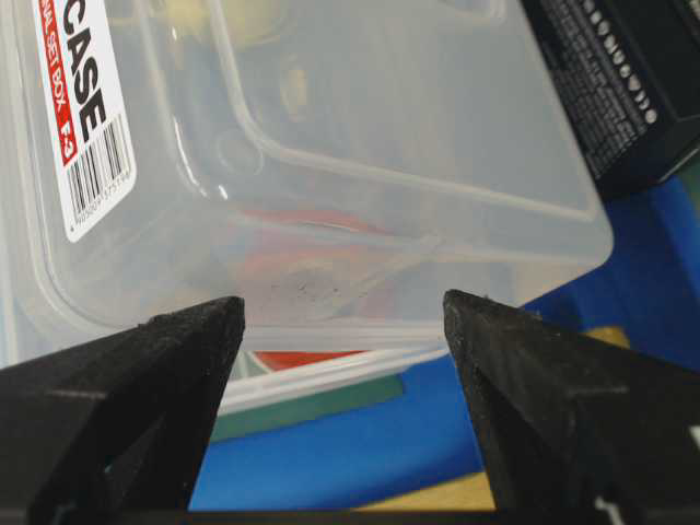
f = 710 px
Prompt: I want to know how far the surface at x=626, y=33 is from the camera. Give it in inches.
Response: The distance from the camera to the surface at x=626, y=33 is 12 inches.

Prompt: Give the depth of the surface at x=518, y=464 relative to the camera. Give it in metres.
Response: The surface at x=518, y=464 is at a depth of 0.12 metres.

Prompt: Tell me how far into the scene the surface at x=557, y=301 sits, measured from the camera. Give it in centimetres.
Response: The distance between the lens and the surface at x=557, y=301 is 37 centimetres.

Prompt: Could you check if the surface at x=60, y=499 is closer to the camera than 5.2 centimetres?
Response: no

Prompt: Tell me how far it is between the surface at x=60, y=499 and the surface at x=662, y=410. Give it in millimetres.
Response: Straight-line distance, the surface at x=60, y=499 to the surface at x=662, y=410: 69 millimetres.

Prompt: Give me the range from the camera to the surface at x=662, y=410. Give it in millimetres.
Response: The surface at x=662, y=410 sits 83 millimetres from the camera.

